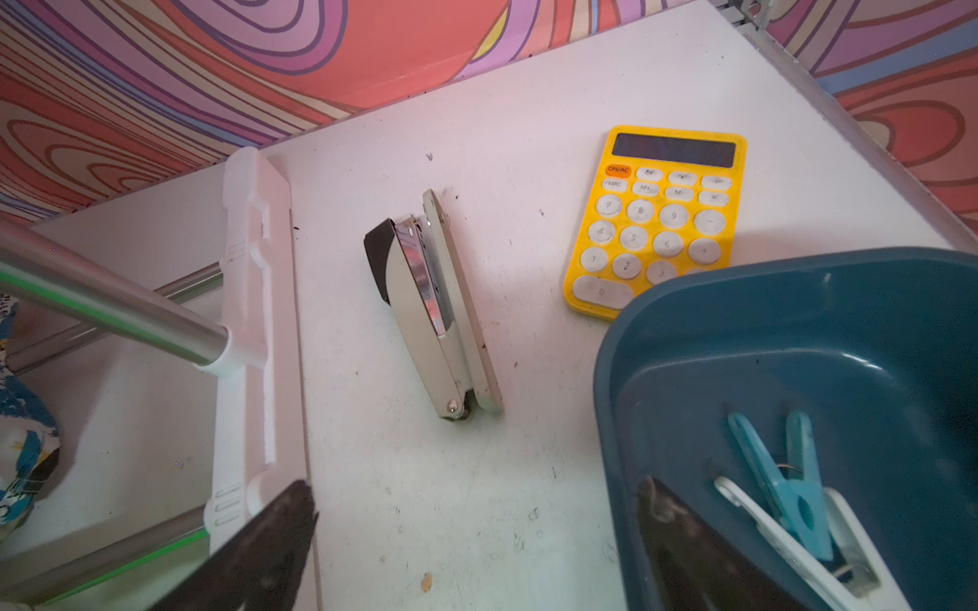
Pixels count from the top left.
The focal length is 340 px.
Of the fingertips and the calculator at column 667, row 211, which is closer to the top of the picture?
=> The calculator at column 667, row 211 is nearer the top of the picture than the fingertips.
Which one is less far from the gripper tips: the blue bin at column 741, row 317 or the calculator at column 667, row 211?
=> The blue bin is nearest.
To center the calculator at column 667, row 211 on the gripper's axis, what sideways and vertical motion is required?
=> It's 12.3 cm right and 4.0 cm up in the gripper's frame.
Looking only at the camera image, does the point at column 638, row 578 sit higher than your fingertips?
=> No.
